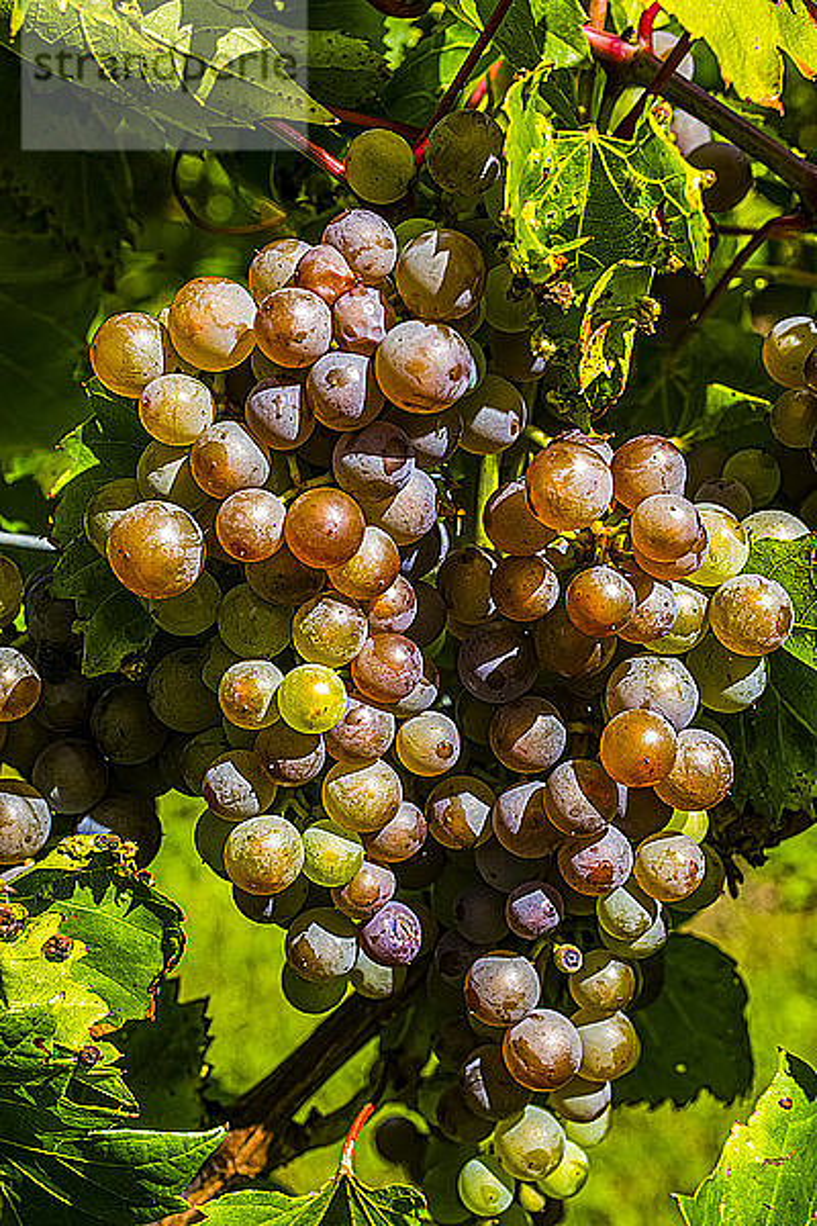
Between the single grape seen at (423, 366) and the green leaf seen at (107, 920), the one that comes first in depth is the single grape.
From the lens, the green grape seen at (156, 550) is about 0.33 m away.
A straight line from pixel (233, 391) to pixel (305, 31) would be 0.09 m long.
